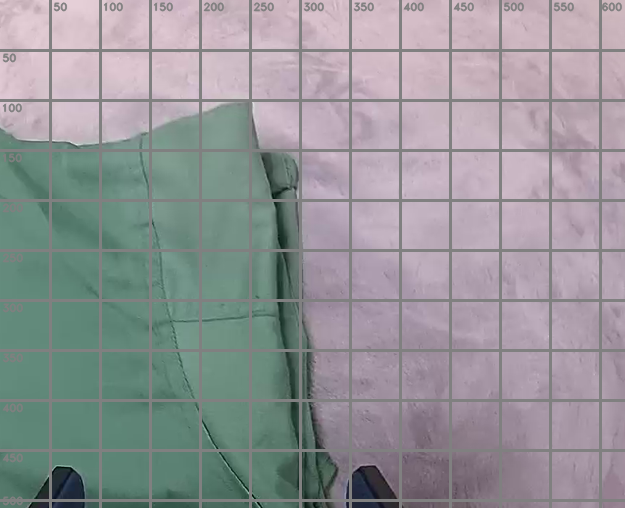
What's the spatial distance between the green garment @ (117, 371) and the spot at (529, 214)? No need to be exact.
About 0.25 m.
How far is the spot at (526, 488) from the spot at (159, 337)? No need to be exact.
About 0.20 m, straight-line.
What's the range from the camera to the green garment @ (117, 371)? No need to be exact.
Looks like 0.20 m.
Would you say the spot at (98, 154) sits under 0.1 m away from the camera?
Nope.
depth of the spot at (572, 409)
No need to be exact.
The camera is 0.20 m from the spot at (572, 409).
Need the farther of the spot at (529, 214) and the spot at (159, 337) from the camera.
My answer is the spot at (529, 214).
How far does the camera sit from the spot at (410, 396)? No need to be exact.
Around 0.21 m.
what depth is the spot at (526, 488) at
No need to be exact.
0.18 m, roughly.
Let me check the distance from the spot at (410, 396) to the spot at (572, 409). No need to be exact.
Around 0.09 m, point to point.
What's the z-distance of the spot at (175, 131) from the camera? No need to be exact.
Estimated at 0.24 m.
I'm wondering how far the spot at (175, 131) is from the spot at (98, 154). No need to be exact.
Close to 0.05 m.
